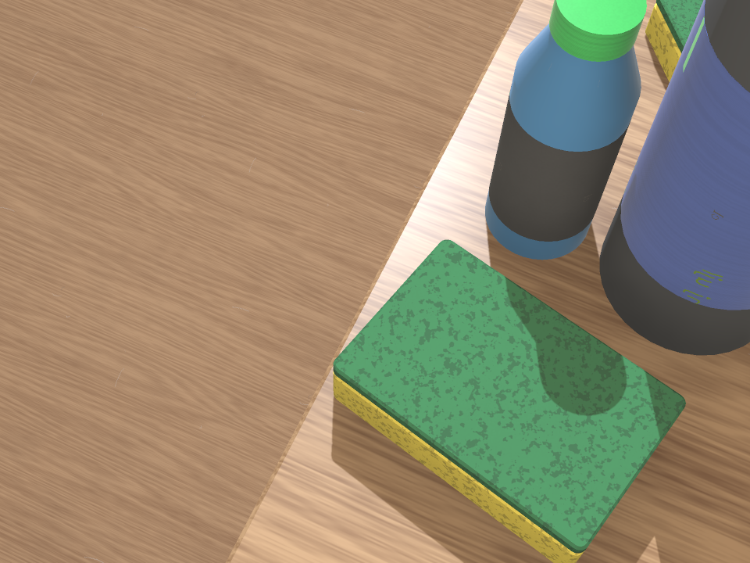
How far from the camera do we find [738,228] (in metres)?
0.357

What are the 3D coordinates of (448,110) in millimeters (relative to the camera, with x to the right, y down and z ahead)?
(113, -262, 1650)

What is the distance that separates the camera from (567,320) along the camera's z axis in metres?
0.410

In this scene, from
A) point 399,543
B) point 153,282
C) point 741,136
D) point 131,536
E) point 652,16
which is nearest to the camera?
point 741,136

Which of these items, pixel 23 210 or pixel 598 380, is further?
pixel 23 210

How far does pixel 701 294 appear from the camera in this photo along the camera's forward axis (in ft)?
1.301

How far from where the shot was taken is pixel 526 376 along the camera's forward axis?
0.398 m

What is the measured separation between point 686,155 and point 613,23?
0.049 m

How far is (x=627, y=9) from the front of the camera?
1.156 ft

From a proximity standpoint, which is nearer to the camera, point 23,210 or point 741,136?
point 741,136

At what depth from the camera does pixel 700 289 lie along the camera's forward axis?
39.4 cm

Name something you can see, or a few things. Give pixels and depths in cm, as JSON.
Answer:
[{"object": "sponge", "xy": [505, 400], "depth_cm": 39.3}]

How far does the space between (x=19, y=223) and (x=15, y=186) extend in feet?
0.212

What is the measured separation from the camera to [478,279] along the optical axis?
0.417 meters

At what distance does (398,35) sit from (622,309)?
52.96 inches

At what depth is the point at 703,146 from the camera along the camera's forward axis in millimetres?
342

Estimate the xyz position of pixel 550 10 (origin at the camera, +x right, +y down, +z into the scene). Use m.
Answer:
(0.086, -0.133, 0.526)

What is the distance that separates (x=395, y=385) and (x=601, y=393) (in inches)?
2.98
